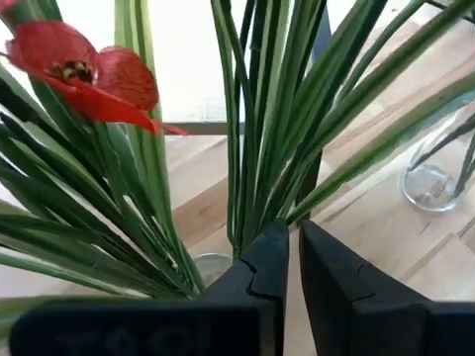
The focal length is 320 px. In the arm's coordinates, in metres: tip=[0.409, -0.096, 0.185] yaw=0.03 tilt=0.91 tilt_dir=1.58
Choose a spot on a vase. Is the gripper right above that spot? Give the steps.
Vase: at (444, 169)
Spot straight below the gripper: (275, 320)
Offset right in the picture ≈ 0.177 m
Offset up in the picture ≈ 0.142 m
Picture right, in the arm's axes = (cos(yaw), sin(yaw)) = (cos(0.03), sin(0.03)) = (1.000, 0.030)
Picture up, in the arm's axes = (-sin(yaw), cos(yaw)) = (-0.030, 1.000)
Move = offset right × picture right + offset up × picture up = 0.177 × (1.000, 0.030) + 0.142 × (-0.030, 1.000) = (0.173, 0.147) m
Goal = tip + move = (0.409, -0.096) + (0.173, 0.147) = (0.582, 0.051) m
Distance to move = √(0.173² + 0.147²) = 0.227 m
Lined up (within 0.02 m)? 0.227 ≥ 0.02, so no
